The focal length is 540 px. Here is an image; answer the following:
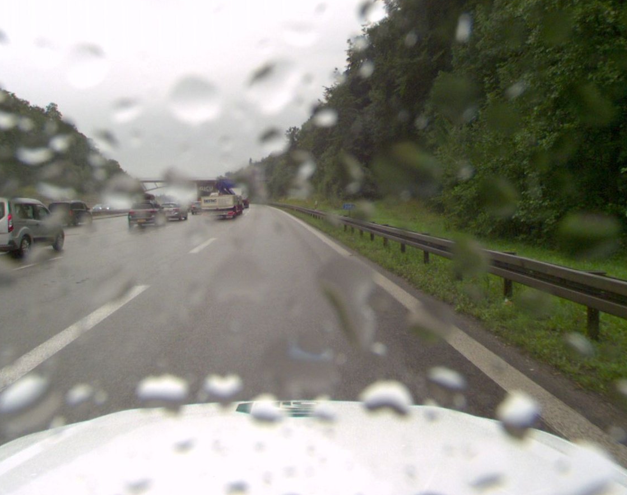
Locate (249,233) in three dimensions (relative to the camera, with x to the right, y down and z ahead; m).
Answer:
(-2.89, -0.63, 23.73)

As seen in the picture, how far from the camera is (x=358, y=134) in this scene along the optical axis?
70412 mm

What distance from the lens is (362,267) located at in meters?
11.7

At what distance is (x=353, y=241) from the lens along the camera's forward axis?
17.6m

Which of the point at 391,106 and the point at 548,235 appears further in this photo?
the point at 391,106

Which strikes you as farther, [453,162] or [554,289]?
[453,162]

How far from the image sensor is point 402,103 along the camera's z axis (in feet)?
172

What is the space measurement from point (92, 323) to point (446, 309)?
4.53 meters

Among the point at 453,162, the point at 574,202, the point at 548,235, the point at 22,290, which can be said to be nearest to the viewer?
the point at 22,290

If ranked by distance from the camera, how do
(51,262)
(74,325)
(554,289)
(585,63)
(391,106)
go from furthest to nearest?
(391,106)
(51,262)
(585,63)
(74,325)
(554,289)

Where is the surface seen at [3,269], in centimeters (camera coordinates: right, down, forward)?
(-867, 58, 1459)

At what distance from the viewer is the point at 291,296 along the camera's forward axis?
8.47m

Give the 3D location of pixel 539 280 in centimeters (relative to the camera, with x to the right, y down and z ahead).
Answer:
(239, 33, 608)

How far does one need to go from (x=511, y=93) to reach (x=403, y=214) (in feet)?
70.7

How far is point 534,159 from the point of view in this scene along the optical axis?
1506 cm

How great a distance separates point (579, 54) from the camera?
13442mm

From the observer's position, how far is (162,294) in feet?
28.9

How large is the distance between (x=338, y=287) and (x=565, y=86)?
901 centimetres

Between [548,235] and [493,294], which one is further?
[548,235]

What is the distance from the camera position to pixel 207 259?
1371 centimetres

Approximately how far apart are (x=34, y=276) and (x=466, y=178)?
1755cm

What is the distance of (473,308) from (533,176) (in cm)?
1274

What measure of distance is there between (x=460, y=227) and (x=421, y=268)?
49.0 ft
